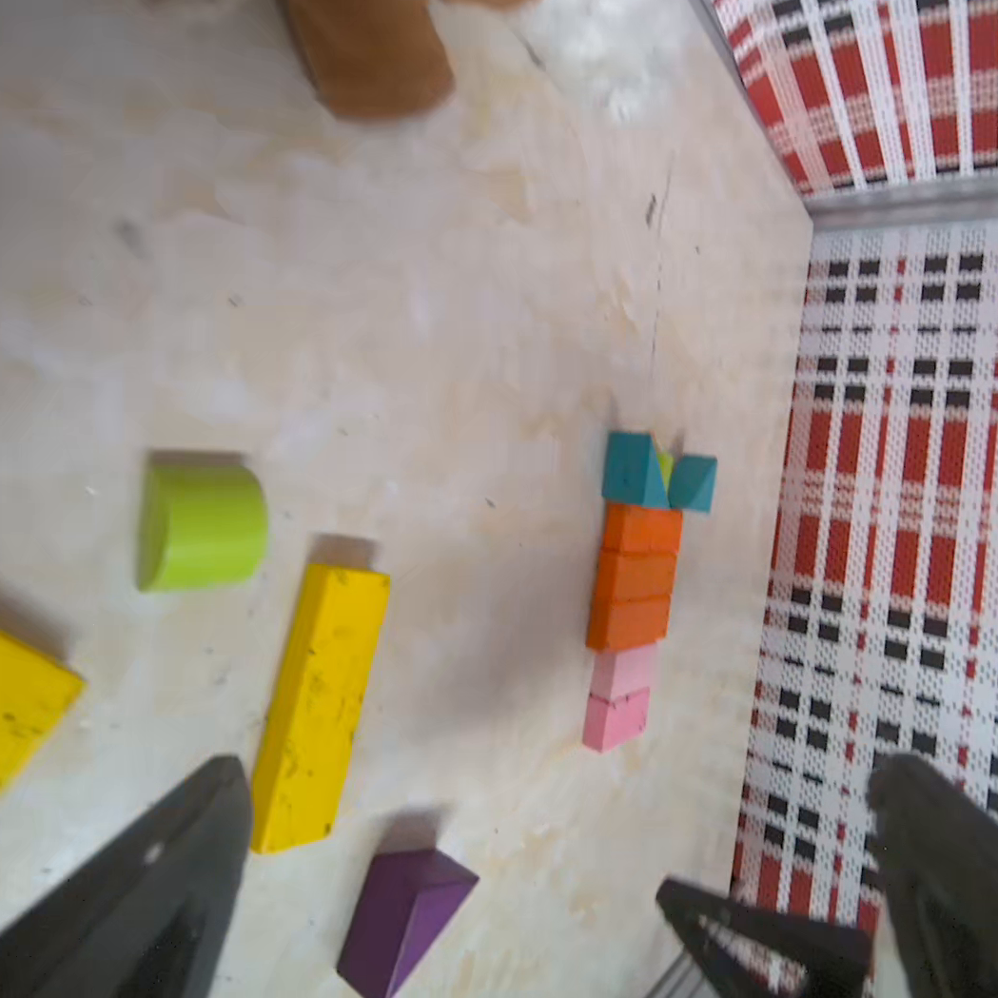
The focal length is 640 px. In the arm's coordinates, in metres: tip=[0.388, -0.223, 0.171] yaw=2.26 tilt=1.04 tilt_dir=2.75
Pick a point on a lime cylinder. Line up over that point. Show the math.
Lime cylinder: at (204, 536)
Going straight down, the gripper lands at: (107, 605)
Error right in the image ≈ 0.018 m
Error up in the image ≈ 0.017 m
Image right, in the arm's axes = (cos(yaw), sin(yaw)) = (cos(2.26), sin(2.26)) = (-0.636, 0.772)
Image up, in the arm's axes = (-sin(yaw), cos(yaw)) = (-0.772, -0.636)
Move = error right · image right + error up · image up = 0.018 · (-0.636, 0.772) + 0.017 · (-0.772, -0.636) = (-0.025, 0.003) m
New position = tip + move = (0.388, -0.223) + (-0.025, 0.003) = (0.363, -0.220) m
Length of the move = √((-0.025)² + 0.003²) = 0.025 m
Lined up already (within 0.02 m)? 0.025 ≥ 0.02, so no
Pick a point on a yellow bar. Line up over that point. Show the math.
Yellow bar: at (299, 773)
Going straight down, the gripper lands at: (107, 605)
Error right in the image ≈ 0.051 m
Error up in the image ≈ -0.065 m
Image right, in the arm's axes = (cos(yaw), sin(yaw)) = (cos(2.26), sin(2.26)) = (-0.636, 0.772)
Image up, in the arm's axes = (-sin(yaw), cos(yaw)) = (-0.772, -0.636)
Move = error right · image right + error up · image up = 0.051 · (-0.636, 0.772) + (-0.065) · (-0.772, -0.636) = (0.018, 0.081) m
New position = tip + move = (0.388, -0.223) + (0.018, 0.081) = (0.406, -0.142) m
Length of the move = √(0.018² + 0.081²) = 0.083 m
Lined up already (within 0.02 m)? 0.083 ≥ 0.02, so no
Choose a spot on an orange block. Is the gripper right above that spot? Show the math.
Orange block: at (641, 532)
Going straight down, the gripper lands at: (107, 605)
Error right in the image ≈ 0.295 m
Error up in the image ≈ -0.029 m (measured parallel to the ground, though from here the point appears above the landing spot)
Image right, in the arm's axes = (cos(yaw), sin(yaw)) = (cos(2.26), sin(2.26)) = (-0.636, 0.772)
Image up, in the arm's axes = (-sin(yaw), cos(yaw)) = (-0.772, -0.636)
Move = error right · image right + error up · image up = 0.295 · (-0.636, 0.772) + (-0.029) · (-0.772, -0.636) = (-0.165, 0.246) m
New position = tip + move = (0.388, -0.223) + (-0.165, 0.246) = (0.223, 0.023) m
Length of the move = √((-0.165)² + 0.246²) = 0.296 m
Lined up (within 0.02 m)? 0.296 ≥ 0.02, so no
